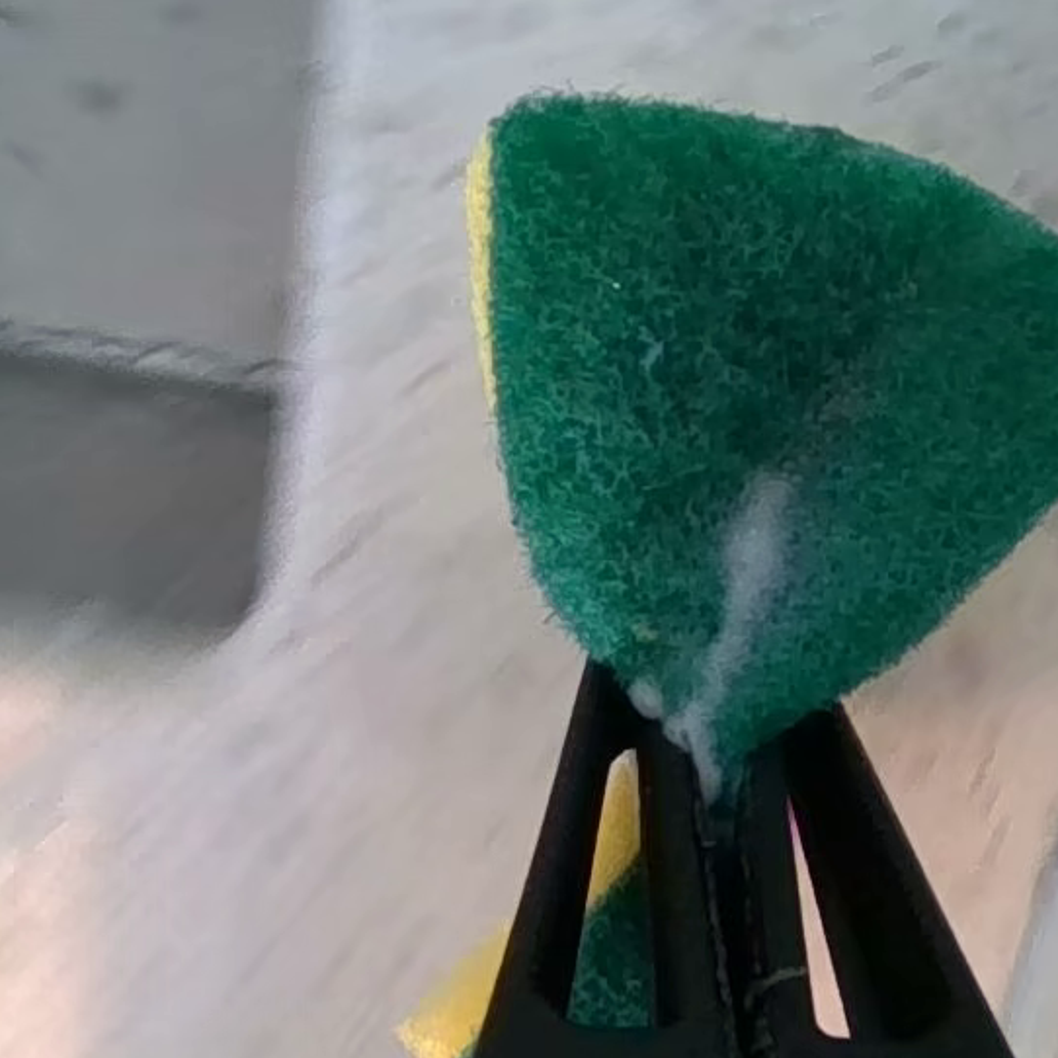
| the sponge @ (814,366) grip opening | 2.1 inches. |
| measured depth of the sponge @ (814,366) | 4.0 inches. |
